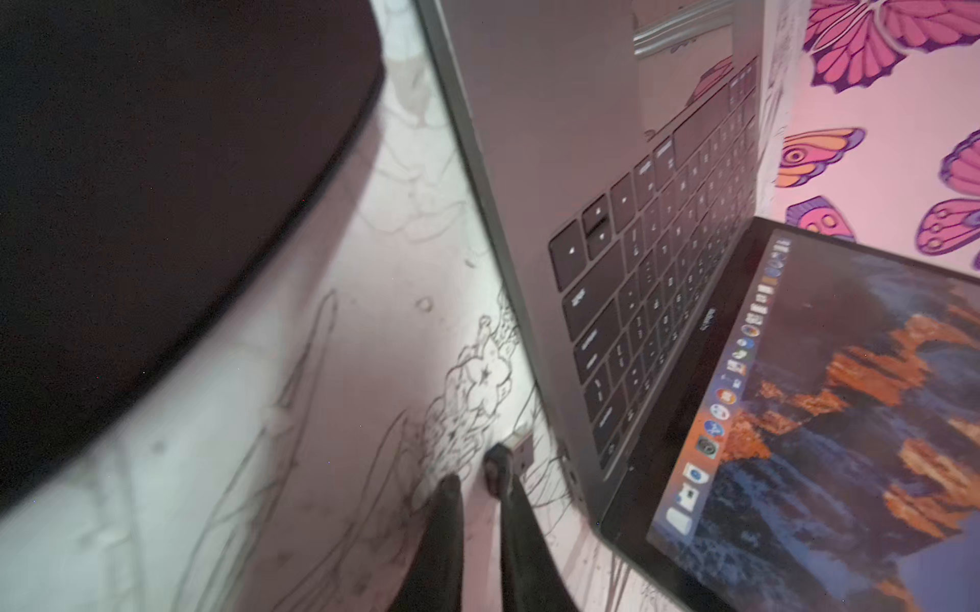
how far is the hand from the laptop seen at (757, 360) at the finger tips Answer: About 19.3 cm from the laptop seen at (757, 360).
